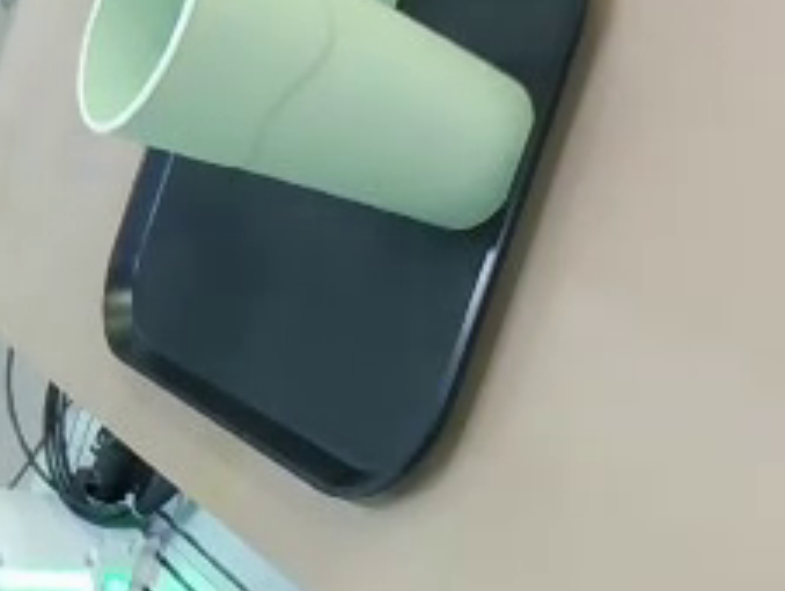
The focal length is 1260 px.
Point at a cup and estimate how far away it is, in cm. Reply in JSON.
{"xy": [230, 57], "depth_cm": 39.0}
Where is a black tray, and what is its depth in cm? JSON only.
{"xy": [307, 318], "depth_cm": 58.0}
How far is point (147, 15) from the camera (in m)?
0.44
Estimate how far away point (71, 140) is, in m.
0.90
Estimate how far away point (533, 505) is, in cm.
43.7
